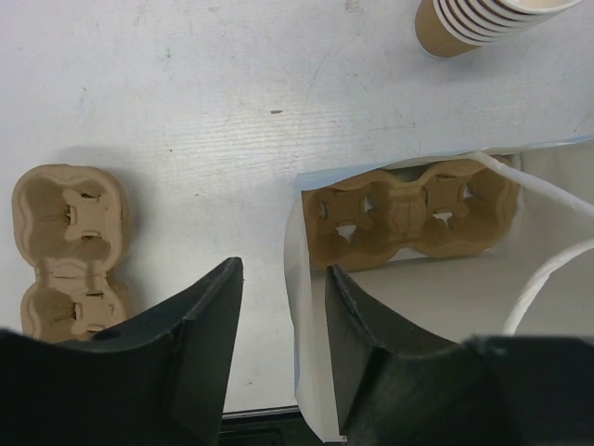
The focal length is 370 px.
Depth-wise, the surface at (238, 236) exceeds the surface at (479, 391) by 0.379 m.
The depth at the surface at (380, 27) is 0.371 m.
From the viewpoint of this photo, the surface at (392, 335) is 0.076 m away.
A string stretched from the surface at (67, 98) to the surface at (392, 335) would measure 0.433 m.
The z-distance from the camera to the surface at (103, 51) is 0.374 m.
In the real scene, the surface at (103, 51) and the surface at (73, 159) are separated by 0.118 m, point to point.
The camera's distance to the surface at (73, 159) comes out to 0.393 m.
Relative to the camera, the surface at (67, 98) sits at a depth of 0.382 m.
